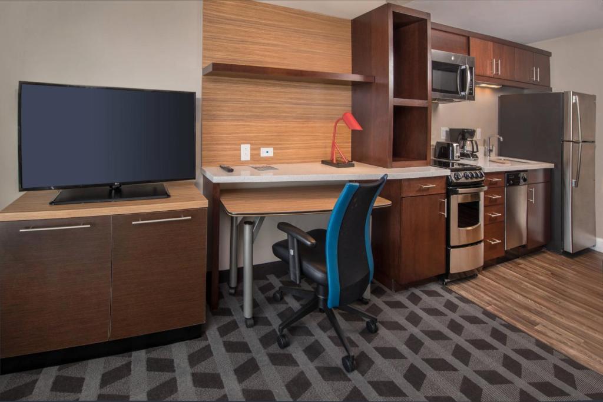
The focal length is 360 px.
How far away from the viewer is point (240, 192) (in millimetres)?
2656

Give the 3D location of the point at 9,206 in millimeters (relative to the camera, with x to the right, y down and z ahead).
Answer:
(-1468, 27, 1807)

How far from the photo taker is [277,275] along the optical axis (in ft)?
10.1

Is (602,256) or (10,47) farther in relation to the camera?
(602,256)

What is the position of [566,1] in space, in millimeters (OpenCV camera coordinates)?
(2230, -1682, 3025)

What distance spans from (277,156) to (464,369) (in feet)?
6.48

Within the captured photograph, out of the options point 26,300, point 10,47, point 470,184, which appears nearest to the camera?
point 26,300

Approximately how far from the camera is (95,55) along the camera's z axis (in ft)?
7.52

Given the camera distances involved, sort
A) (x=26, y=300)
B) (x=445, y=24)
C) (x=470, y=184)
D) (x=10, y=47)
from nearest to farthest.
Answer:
(x=26, y=300) < (x=10, y=47) < (x=470, y=184) < (x=445, y=24)

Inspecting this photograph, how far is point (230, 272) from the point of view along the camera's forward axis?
2684 mm

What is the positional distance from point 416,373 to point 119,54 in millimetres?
2613

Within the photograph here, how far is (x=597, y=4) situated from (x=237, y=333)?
3981 mm

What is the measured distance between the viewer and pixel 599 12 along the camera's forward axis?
130 inches

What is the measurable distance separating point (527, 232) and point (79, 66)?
13.3 ft

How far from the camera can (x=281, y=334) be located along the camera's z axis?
2.06 m

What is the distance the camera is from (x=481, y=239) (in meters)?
3.10

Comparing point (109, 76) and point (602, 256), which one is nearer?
point (109, 76)

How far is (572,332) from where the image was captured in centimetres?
226

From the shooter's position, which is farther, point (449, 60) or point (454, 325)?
point (449, 60)

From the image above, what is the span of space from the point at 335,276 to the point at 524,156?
3.23 meters

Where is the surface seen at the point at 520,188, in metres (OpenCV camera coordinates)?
(2.11, -0.12, 3.46)

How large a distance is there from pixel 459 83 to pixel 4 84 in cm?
341

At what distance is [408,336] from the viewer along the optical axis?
85.0 inches
